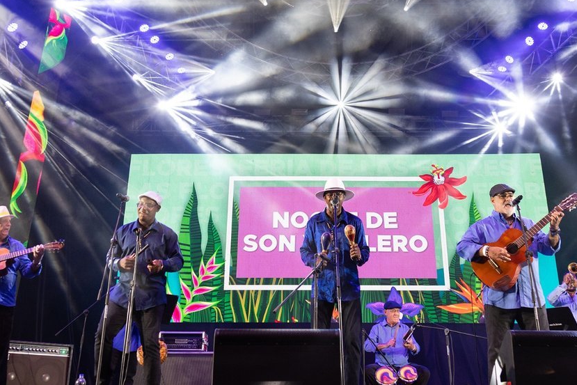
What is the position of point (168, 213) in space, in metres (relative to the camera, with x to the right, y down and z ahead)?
(-2.15, 0.37, 11.06)

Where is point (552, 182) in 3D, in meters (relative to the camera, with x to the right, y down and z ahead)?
(4.94, -0.18, 11.14)

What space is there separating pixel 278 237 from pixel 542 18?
5912 millimetres

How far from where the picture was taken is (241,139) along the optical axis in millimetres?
12122

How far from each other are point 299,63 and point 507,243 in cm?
647

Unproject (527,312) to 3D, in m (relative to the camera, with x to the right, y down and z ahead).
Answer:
(2.20, 1.10, 5.56)

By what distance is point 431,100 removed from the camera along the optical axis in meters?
11.8

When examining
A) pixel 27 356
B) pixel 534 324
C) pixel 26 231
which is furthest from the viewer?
pixel 26 231

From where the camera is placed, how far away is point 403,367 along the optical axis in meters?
8.05

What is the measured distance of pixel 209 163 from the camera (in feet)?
37.3

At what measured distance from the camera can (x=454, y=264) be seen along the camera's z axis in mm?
10465

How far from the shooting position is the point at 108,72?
11498 mm

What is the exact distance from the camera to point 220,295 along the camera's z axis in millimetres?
10544

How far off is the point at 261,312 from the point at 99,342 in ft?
15.6

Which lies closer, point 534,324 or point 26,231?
point 534,324

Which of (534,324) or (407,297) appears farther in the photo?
(407,297)

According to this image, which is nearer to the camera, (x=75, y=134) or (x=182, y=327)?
(x=182, y=327)

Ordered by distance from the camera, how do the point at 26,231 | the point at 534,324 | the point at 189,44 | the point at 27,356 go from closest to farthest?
the point at 534,324 → the point at 27,356 → the point at 26,231 → the point at 189,44

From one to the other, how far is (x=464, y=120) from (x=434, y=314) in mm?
4016

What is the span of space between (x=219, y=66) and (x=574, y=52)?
21.4 ft

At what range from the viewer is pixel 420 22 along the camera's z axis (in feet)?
34.4

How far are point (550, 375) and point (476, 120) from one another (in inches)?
346

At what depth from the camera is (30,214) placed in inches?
384
